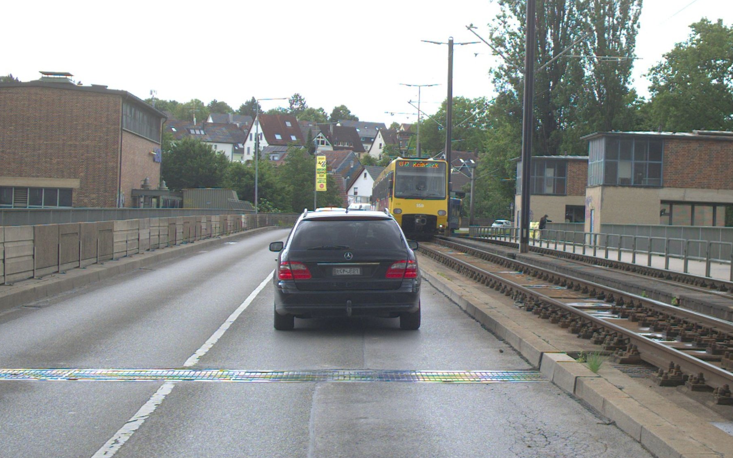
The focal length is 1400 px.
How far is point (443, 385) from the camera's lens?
11.9 m

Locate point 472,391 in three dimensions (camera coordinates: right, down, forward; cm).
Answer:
(87, 133, 1156)

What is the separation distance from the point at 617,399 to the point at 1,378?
5.32 m

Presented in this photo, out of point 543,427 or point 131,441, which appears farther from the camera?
point 543,427

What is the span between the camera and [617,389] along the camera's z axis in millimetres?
10419

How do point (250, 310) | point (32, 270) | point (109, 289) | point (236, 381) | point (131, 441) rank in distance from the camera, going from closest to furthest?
point (131, 441) → point (236, 381) → point (250, 310) → point (32, 270) → point (109, 289)

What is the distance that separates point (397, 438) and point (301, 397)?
2.01m

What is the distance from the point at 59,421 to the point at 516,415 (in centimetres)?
322

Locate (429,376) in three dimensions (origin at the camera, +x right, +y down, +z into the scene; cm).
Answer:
(56, 131, 1252)

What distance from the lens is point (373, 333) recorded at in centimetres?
1670

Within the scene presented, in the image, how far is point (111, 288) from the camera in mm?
25059

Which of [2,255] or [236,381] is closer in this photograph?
[236,381]

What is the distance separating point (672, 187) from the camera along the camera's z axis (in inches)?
2580

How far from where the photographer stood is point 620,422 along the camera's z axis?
9.45 meters

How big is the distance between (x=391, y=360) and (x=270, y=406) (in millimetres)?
3256

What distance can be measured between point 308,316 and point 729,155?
5234 cm

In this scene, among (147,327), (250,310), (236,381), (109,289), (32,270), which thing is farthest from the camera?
(109,289)

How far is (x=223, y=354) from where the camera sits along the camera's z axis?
14.1 meters

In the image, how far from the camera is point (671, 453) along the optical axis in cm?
819

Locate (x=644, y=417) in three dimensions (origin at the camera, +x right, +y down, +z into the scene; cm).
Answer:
(177, 120, 895)

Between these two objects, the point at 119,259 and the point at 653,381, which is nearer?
the point at 653,381

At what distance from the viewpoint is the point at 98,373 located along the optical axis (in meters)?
12.6

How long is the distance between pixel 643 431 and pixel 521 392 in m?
2.64
